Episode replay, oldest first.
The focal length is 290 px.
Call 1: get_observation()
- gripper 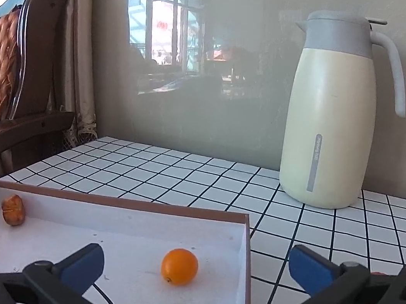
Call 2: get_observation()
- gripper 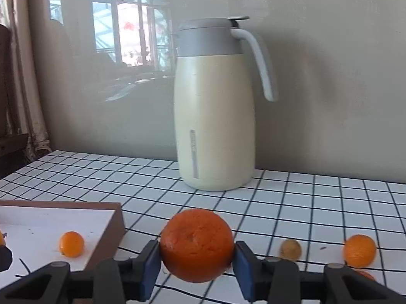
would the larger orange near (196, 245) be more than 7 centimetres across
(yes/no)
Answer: No.
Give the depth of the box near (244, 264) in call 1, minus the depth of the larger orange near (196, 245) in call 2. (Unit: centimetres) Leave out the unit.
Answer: 8.7
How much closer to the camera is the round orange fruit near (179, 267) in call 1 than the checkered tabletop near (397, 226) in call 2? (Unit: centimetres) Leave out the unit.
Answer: 9.6
